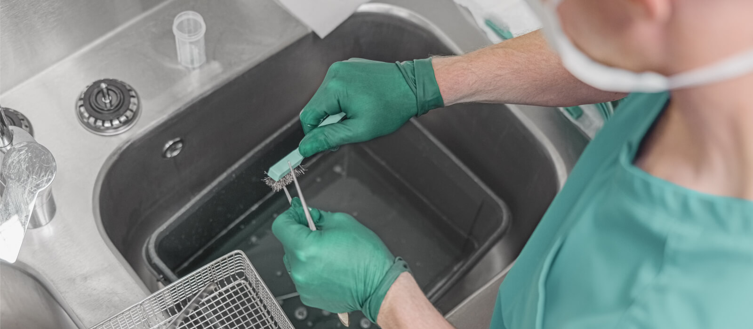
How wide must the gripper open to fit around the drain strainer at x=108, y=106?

My estimate is 3.0 inches.

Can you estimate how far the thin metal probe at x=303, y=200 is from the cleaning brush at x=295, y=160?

Close to 2.5 inches.

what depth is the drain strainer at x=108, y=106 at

It's roughly 39.8 inches from the lens.

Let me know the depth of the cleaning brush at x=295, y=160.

The cleaning brush at x=295, y=160 sits about 37.6 inches away.

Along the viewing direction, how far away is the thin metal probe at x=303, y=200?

35.8 inches from the camera.

